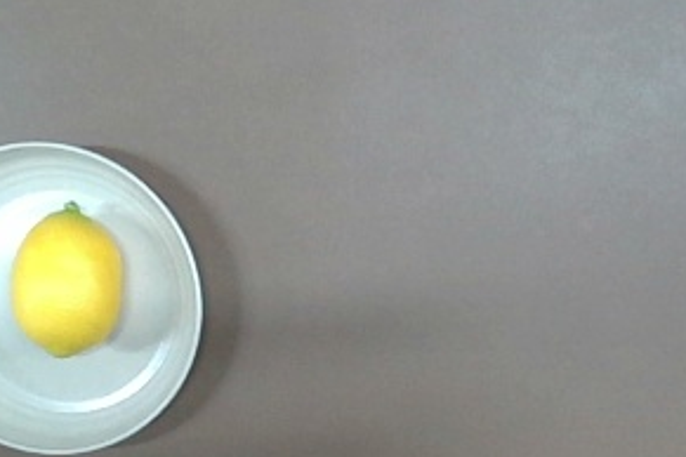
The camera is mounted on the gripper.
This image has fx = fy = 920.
If someone assumed the plate near x=20, y=396 was exactly as large as the lemon near x=67, y=272, would they underestimate or overestimate the size of the plate near x=20, y=396?
A: overestimate
B: underestimate
Answer: B
To move the plate near x=20, y=396 off the picture by the shortest route, should it be slid right or left?
A: right
B: left
Answer: B
